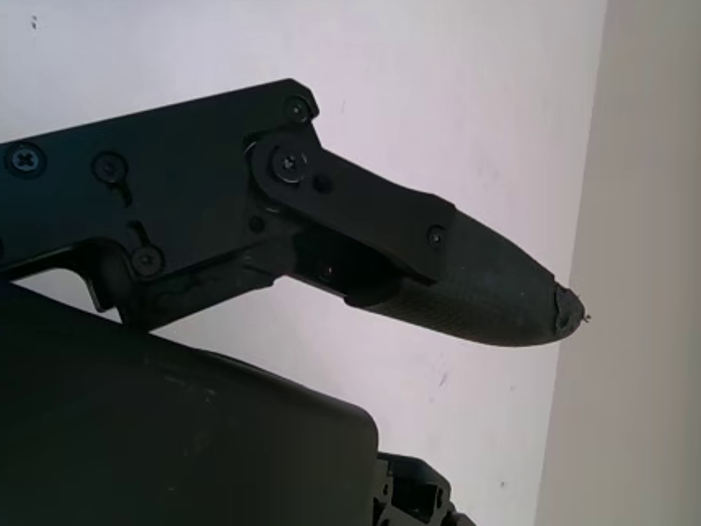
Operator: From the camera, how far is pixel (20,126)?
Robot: 0.178 m
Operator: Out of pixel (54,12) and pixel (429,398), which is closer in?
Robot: pixel (54,12)
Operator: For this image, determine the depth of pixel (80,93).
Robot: 0.193 m
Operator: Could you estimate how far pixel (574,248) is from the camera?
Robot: 0.628 m
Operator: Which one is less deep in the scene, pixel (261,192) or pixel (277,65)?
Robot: pixel (261,192)
